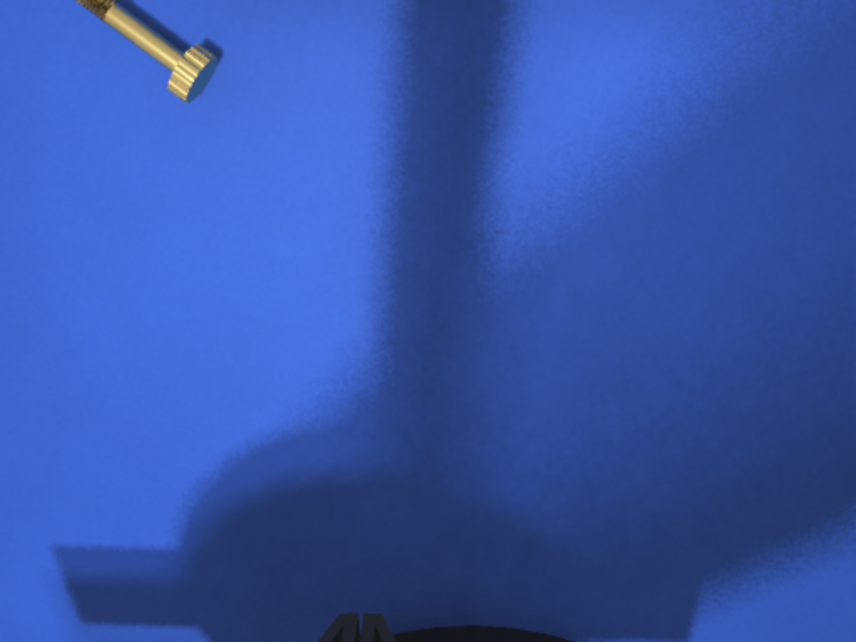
side offset from the fingertips to the bolt: left 1.7 centimeters
Wrist-cam up/down from the gripper's centerline toward the bolt: up
lateral correction for the point at (478, 425): right
end effector advance needed to reach the point at (478, 425): 0.9 centimeters
planar end effector move to the point at (679, 37): right 4.5 centimeters / up 10.8 centimeters
fingertip distance (the point at (395, 20)): 11.0 centimeters
